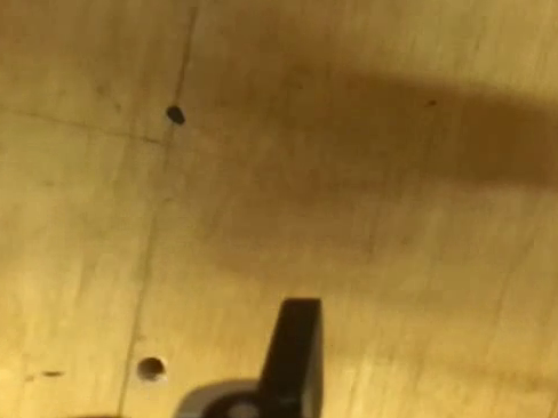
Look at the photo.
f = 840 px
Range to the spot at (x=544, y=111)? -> 0.263 m.
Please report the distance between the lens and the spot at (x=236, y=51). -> 0.267 m.
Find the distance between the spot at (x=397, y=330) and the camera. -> 0.287 m.
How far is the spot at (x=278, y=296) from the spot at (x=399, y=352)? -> 0.047 m.
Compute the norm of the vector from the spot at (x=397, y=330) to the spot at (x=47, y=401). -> 0.124 m.
